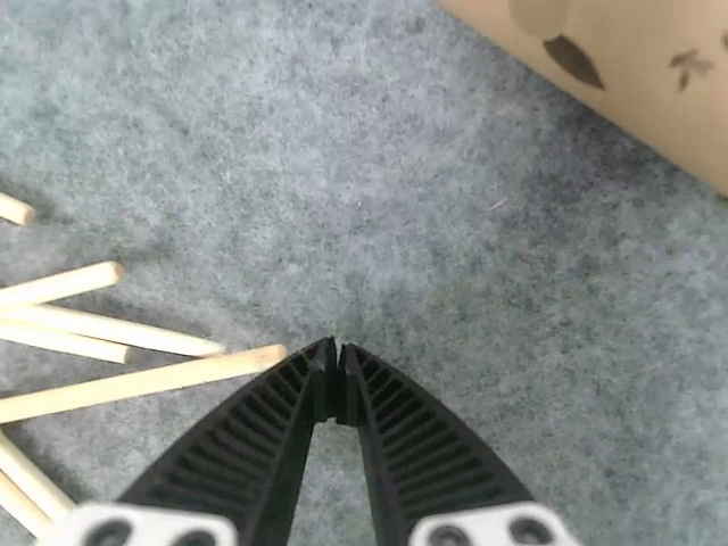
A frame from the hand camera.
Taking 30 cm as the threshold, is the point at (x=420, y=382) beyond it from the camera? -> No.
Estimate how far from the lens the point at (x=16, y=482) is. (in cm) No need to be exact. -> 13
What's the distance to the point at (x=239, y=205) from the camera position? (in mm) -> 140
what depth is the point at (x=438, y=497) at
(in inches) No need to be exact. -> 3
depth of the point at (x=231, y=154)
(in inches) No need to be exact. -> 6
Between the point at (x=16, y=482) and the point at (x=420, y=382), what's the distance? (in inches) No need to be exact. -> 4
